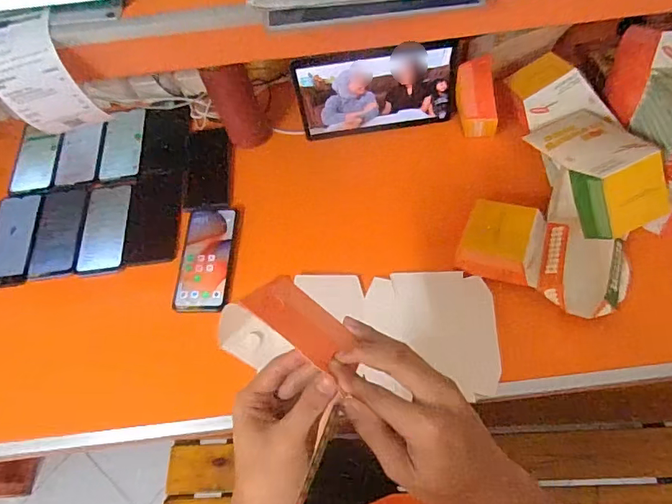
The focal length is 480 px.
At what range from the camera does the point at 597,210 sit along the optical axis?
0.590m

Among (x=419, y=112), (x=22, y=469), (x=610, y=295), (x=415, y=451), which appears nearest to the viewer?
(x=415, y=451)

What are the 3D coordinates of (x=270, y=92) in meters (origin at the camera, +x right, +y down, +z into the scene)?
(-0.112, -0.279, 0.831)

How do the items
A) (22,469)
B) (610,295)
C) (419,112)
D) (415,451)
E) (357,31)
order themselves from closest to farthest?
(415,451) < (357,31) < (610,295) < (419,112) < (22,469)

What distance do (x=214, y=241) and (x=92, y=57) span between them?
311mm

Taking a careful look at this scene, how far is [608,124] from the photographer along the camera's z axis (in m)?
0.646

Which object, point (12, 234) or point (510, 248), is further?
point (12, 234)

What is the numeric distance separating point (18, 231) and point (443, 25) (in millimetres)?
723

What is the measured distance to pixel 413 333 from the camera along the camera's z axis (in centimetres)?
67.0

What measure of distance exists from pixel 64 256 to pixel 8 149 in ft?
1.124

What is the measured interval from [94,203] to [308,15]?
1.685ft

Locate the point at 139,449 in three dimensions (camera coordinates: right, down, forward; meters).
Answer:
(-0.544, 0.550, 1.381)

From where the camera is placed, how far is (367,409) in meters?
0.333

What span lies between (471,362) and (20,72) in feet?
2.020

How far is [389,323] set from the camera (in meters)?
0.679

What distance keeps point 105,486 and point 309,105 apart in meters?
1.192

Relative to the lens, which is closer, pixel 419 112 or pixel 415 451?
pixel 415 451

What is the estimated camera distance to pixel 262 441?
358 millimetres

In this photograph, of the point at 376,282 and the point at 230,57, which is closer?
the point at 230,57

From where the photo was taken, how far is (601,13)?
1.637 feet

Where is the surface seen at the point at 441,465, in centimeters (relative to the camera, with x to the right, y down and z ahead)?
(7.0, 14.0, 31.2)

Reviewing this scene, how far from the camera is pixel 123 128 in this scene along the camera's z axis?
82.5 cm

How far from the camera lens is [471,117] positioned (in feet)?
2.349
